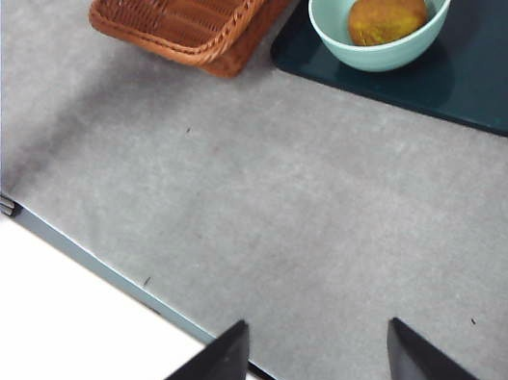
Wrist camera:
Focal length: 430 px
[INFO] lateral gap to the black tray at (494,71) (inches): 5.9 right
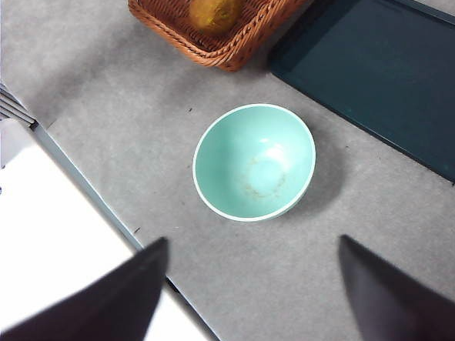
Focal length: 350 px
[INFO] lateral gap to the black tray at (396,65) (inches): 6.1 right
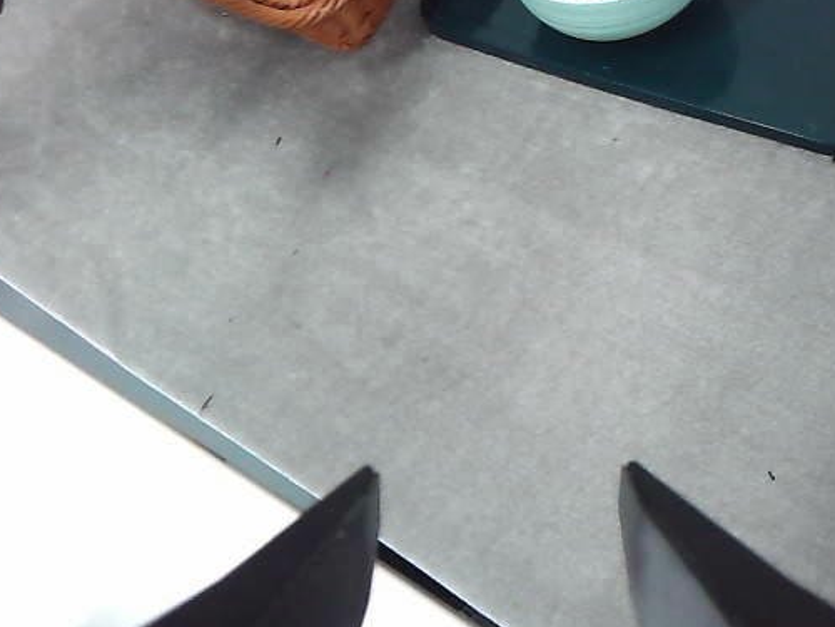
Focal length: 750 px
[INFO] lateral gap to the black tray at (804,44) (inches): 5.9 right
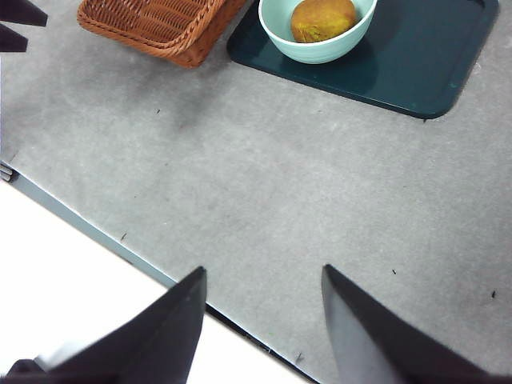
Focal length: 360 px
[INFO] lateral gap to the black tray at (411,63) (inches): 6.0 right
